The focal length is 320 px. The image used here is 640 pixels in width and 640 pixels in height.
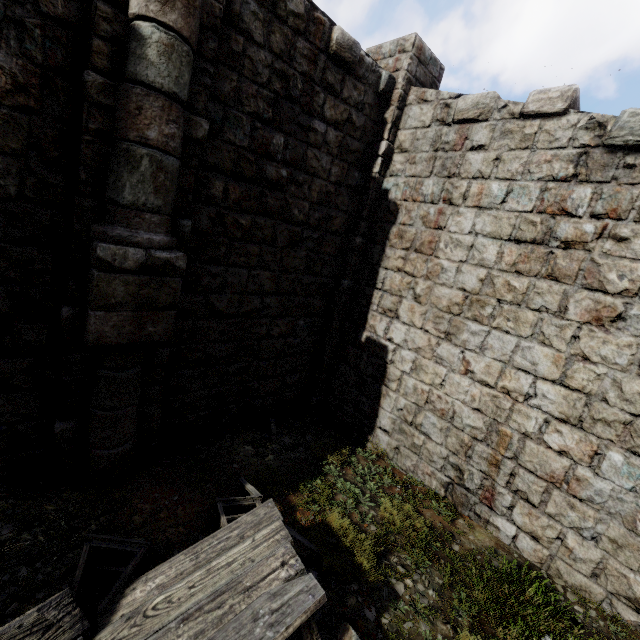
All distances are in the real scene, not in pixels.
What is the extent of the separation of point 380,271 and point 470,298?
2.01 metres

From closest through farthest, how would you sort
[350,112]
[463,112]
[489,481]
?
[489,481]
[463,112]
[350,112]

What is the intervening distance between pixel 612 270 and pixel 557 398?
1.92 meters

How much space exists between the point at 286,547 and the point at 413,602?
6.58ft

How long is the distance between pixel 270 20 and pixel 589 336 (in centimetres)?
650

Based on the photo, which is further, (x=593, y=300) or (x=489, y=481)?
(x=489, y=481)

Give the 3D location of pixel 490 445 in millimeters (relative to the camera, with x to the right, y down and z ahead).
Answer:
(2856, 2102, 5359)

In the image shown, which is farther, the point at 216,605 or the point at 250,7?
the point at 250,7

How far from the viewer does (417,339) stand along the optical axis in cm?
631

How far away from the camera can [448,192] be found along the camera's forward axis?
5.96 metres

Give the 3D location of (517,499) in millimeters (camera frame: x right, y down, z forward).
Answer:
(3129, 2844, 5070)

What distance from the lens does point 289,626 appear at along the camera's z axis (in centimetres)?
249

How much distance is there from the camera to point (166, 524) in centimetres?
429

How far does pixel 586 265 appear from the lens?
14.8 feet

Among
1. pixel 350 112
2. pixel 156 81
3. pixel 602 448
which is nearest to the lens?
pixel 156 81

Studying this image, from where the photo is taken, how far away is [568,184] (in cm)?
469

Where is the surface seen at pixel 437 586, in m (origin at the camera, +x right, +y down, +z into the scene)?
(1.52, 3.44, 4.13)

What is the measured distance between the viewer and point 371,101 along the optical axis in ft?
21.2

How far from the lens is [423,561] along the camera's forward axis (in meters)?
4.47

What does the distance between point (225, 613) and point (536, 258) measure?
5827 mm

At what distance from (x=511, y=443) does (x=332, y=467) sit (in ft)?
10.3

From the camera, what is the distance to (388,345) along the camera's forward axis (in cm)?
678

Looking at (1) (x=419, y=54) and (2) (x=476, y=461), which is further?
(1) (x=419, y=54)
